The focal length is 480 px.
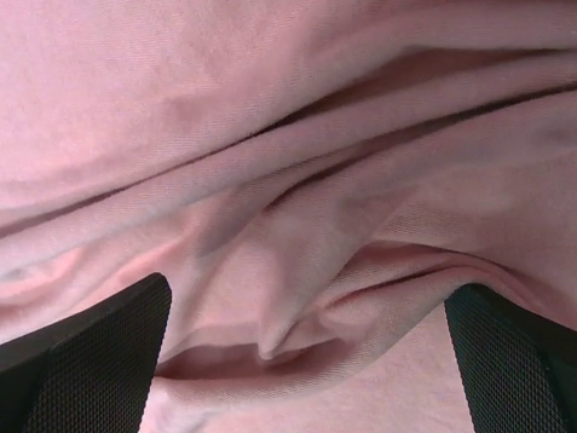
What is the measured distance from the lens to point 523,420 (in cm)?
8.8

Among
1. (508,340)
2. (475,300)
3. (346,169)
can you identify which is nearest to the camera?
(508,340)

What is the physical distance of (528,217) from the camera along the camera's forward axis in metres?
0.127

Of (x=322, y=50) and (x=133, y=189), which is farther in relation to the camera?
(x=133, y=189)

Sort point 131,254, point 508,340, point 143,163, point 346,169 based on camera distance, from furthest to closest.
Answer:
point 131,254, point 143,163, point 346,169, point 508,340

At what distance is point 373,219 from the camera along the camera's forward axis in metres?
0.143

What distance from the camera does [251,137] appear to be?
0.145 m

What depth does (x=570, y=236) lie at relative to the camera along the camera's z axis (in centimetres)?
12.5

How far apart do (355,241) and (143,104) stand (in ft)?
0.267

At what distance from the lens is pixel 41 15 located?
155 mm

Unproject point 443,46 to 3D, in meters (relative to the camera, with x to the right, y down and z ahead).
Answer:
(0.038, -0.042, 0.113)

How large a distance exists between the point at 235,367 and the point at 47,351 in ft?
0.370

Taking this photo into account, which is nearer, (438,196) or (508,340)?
(508,340)

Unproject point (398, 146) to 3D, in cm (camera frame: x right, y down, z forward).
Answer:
(3.0, -1.9, 12.9)

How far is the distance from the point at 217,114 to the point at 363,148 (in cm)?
4.5

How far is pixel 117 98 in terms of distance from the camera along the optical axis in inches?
6.31

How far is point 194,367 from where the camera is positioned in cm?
20.5

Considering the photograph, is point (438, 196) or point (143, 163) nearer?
point (438, 196)

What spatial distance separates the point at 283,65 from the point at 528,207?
0.077 m

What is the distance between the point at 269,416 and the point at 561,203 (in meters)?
0.160

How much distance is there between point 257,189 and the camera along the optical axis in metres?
0.151

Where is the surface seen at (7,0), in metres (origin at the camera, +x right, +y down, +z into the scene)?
(-0.089, -0.069, 0.157)

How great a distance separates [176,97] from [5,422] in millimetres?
102
